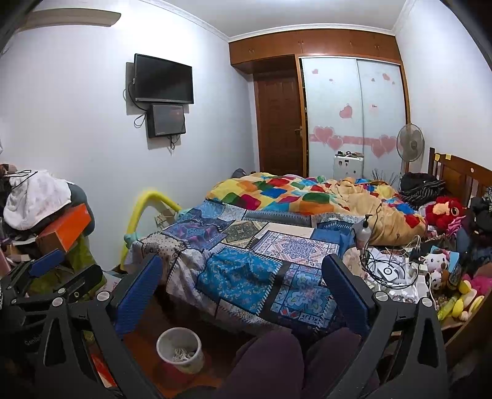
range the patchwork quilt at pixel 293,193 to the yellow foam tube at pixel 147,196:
1.110 meters
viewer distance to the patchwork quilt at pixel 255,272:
0.603 meters
